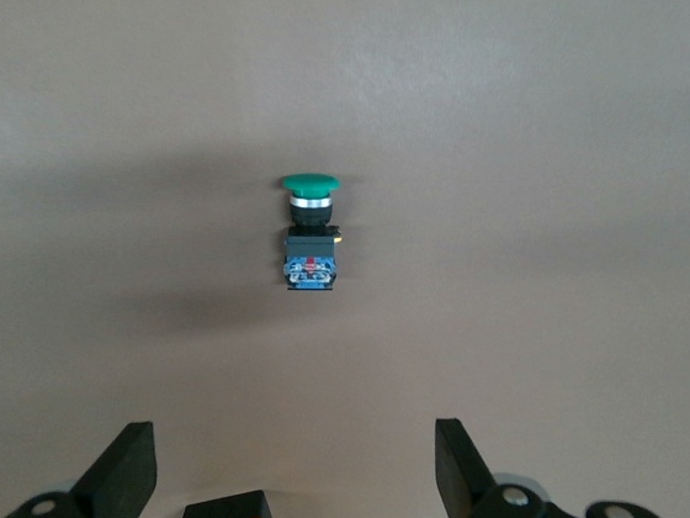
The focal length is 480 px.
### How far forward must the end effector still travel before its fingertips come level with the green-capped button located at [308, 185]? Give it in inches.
6.3 inches

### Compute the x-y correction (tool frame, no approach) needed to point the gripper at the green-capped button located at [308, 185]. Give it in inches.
Right by 0.0 inches, up by 3.4 inches

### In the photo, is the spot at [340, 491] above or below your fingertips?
Below

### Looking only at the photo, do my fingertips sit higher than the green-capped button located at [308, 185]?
No

